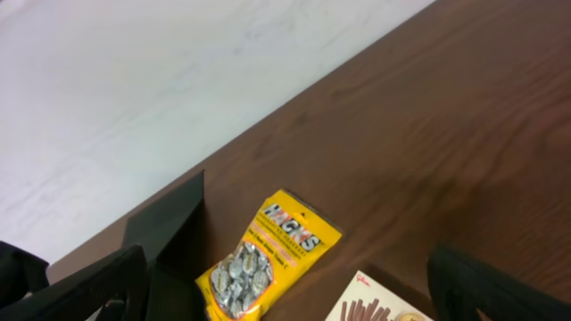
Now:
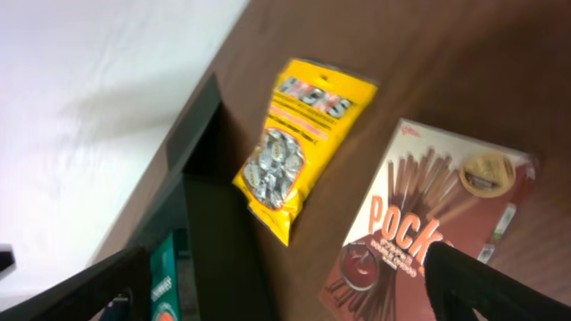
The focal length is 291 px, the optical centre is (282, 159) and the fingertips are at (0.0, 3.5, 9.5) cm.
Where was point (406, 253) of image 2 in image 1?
out of view
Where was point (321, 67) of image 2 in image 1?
[301, 204]
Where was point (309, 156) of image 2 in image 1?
[277, 277]
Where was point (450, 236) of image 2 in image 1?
out of view
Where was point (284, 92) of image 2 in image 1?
[267, 214]
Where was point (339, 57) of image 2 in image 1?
[317, 199]
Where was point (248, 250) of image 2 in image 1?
out of view
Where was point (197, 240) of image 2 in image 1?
out of view
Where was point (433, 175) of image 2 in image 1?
[374, 319]
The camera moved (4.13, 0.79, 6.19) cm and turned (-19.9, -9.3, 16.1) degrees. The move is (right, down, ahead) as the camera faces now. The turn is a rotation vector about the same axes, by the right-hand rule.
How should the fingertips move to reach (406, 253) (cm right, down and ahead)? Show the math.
Match in image 1: out of view, so can't triangulate
Estimated depth ≈ 17.8 cm
Right of the camera ≈ 7.7 cm
Down from the camera ≈ 5.9 cm
From the fingertips = (right, down, depth) - fingertips = (7.7, 5.9, 17.8) - (0.0, 3.5, 9.5) = (7.7, 2.4, 8.3) cm
Would the fingertips close on that exact spot? no
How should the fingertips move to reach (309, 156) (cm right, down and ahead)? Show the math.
Match in image 1: (277, 277)
Lens distortion: small
Corrected for the turn = (277, 277) rotated by (19.9, 9.3, -16.1) degrees = (341, 163)
Disparity in x = 341 - 309 = 32 px
Pixels from centre = 341 - 282 = 59 px
Depth = (focal length * move right - pixels from centre * move ahead) / disparity = (291 * 4.13 - 59 * 6.19) / 32 = (1201.83 - 365.21) / 32 = 836.62 / 32 = 26.1 cm
Right of the camera = (x - centre x) * depth / focal length = (309 - 282) * 26.1 / 291 = 2.4 cm
Down from the camera = (y - centre y) * depth / focal length = (156 - 159) * 26.1 / 291 = -0.3 cm
From the fingertips = (right, down, depth) - fingertips = (2.4, -0.3, 26.1) - (0.0, 3.5, 9.5) = (2.4, -3.8, 16.6) cm
Would the fingertips close on that exact spot? no
